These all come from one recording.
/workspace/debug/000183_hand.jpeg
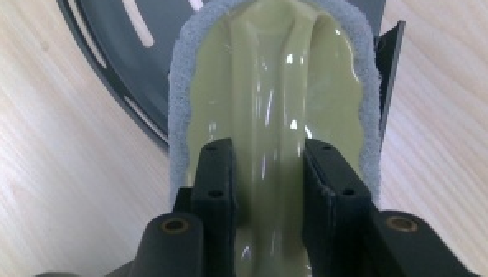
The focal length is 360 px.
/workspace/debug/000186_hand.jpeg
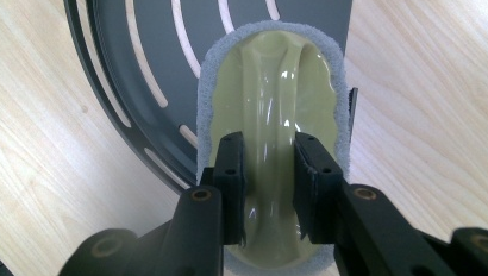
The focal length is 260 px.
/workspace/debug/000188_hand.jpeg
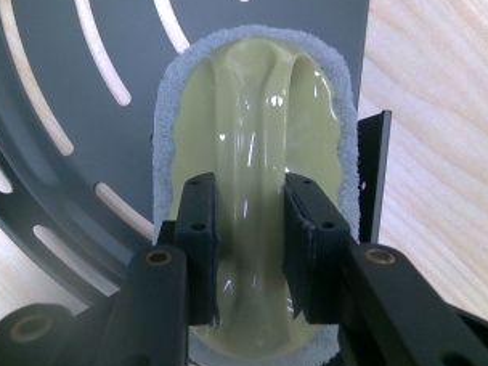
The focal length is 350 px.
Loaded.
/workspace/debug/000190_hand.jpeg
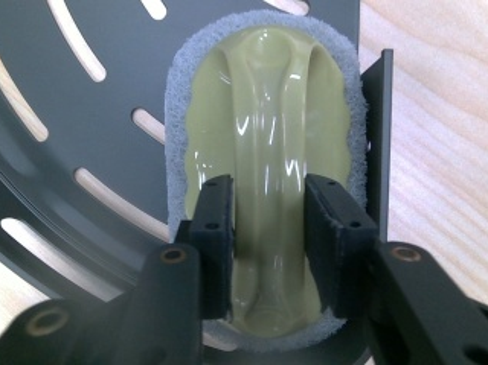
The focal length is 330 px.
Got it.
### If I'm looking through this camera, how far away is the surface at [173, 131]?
13.6 cm

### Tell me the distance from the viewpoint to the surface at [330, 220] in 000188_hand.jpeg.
8.0 cm

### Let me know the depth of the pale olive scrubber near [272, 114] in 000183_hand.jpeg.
9.7 cm

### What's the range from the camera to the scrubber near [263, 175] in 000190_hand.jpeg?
9.5 cm

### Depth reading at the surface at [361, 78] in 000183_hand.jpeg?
12.5 cm

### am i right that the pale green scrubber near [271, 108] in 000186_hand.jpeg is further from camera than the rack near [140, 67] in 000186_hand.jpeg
no

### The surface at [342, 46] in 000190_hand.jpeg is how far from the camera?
13.7 cm

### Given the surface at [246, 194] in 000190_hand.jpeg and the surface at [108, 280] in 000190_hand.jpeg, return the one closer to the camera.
the surface at [246, 194] in 000190_hand.jpeg

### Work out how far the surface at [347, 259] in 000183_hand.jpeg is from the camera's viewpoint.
7.8 cm

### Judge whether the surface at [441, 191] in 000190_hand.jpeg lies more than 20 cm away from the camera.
no

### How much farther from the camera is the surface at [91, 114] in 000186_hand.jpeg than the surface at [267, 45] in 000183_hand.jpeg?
12.9 cm

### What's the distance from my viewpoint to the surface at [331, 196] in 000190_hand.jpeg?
8.8 cm

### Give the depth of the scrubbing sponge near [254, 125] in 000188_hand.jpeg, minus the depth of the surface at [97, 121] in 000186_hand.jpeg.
-13.2 cm

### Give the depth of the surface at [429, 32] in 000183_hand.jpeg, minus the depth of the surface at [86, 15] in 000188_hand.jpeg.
6.3 cm

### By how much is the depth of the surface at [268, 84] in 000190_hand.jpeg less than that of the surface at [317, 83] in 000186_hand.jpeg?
2.3 cm

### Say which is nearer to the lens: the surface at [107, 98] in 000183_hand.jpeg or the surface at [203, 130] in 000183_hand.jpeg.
the surface at [203, 130] in 000183_hand.jpeg

